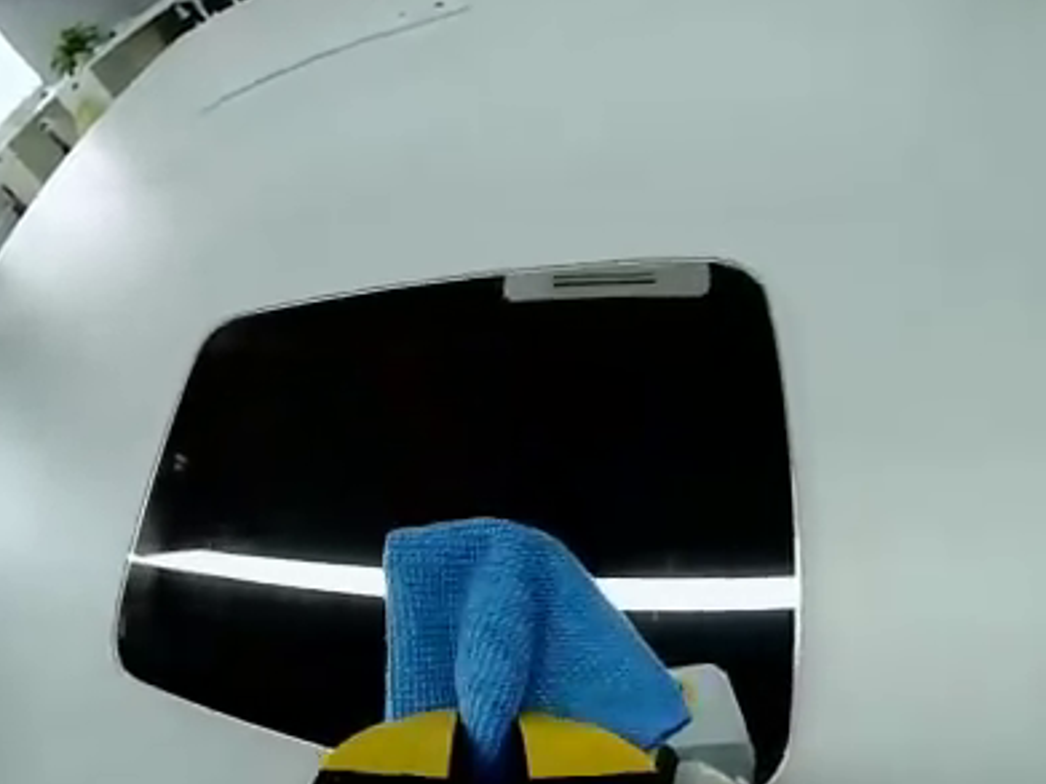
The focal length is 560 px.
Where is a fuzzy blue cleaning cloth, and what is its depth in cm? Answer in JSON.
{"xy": [506, 630], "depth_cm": 10.6}
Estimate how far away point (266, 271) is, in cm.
24.3
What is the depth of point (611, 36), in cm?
25.1
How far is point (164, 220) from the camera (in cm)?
31.7
